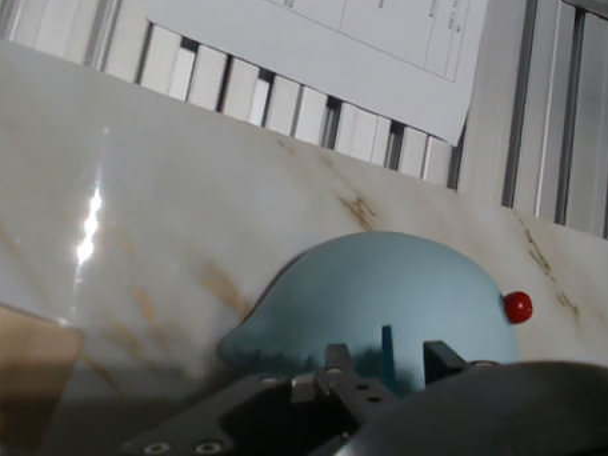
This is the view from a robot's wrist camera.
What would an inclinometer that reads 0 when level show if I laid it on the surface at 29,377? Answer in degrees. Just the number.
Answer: 2
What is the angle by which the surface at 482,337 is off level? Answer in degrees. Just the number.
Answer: 6
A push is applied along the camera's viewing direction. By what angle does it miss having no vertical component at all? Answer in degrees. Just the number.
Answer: 67
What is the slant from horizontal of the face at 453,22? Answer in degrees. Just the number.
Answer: 0
